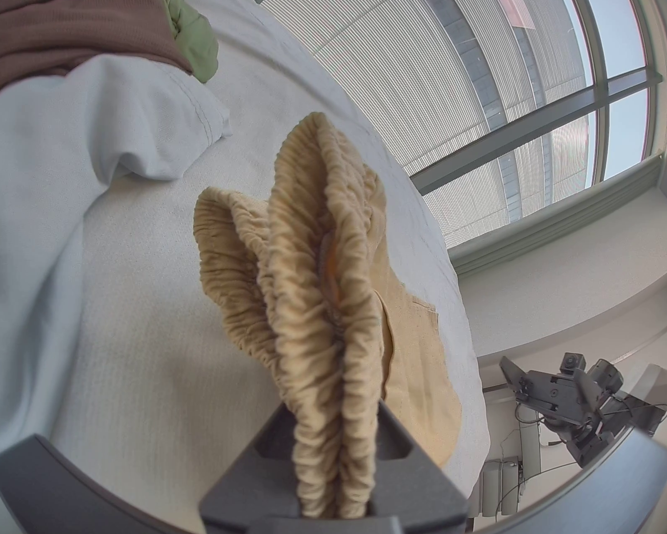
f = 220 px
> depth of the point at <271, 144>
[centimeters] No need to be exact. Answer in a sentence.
Measured from the camera, the point at <271, 144> is 21 cm away.
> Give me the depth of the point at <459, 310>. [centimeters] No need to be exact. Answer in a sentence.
The point at <459, 310> has a depth from the camera of 87 cm.
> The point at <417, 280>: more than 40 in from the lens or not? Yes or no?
No.
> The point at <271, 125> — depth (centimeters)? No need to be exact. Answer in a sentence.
Along the camera's viewing axis, the point at <271, 125> is 22 cm out.
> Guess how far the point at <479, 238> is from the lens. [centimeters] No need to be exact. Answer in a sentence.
Seen from the camera, the point at <479, 238> lies at a depth of 158 cm.
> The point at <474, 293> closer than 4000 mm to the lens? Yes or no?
Yes.
